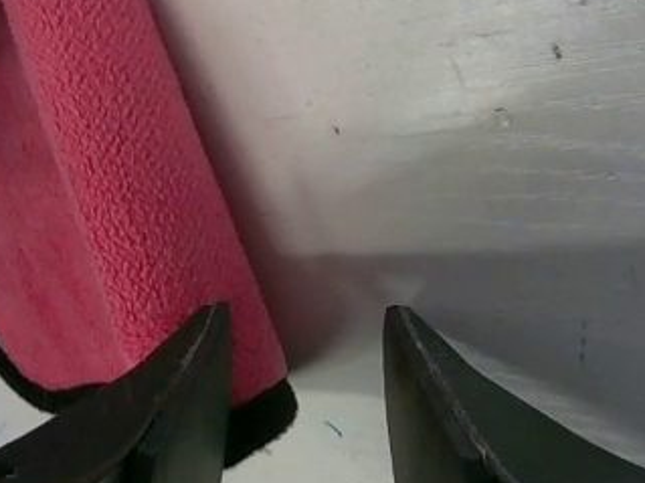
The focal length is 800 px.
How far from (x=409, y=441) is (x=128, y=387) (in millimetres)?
42

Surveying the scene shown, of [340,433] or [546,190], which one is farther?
[340,433]

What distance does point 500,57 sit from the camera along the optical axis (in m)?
0.121

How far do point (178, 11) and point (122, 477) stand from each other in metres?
0.112

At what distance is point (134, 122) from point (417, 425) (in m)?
0.083

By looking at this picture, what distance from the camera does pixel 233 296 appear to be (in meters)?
0.164

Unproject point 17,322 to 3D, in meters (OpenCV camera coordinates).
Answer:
(-0.094, 0.025, 0.244)

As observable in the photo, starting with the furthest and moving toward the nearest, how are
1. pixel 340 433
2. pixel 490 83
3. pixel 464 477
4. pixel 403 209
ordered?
pixel 340 433
pixel 403 209
pixel 490 83
pixel 464 477

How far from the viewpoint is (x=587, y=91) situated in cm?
11.5

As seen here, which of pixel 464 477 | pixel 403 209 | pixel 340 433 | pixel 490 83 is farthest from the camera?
pixel 340 433

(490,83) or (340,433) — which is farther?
(340,433)

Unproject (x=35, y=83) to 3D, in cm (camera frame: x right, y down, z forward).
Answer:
(-5.8, -3.2, 15.9)

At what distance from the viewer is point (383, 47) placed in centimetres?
13.4

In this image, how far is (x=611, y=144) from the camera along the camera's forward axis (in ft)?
0.381

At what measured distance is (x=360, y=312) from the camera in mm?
167

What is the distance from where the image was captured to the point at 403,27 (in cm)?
13.0

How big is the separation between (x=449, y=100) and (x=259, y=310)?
6.4cm

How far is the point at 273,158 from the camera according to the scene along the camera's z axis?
163 millimetres

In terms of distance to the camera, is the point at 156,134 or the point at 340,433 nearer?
the point at 156,134

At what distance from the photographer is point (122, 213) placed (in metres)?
0.156

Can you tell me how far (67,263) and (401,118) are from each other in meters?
0.115

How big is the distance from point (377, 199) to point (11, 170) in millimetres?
110

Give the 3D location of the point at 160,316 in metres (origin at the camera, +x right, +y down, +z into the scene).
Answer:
(-0.032, 0.015, 0.158)
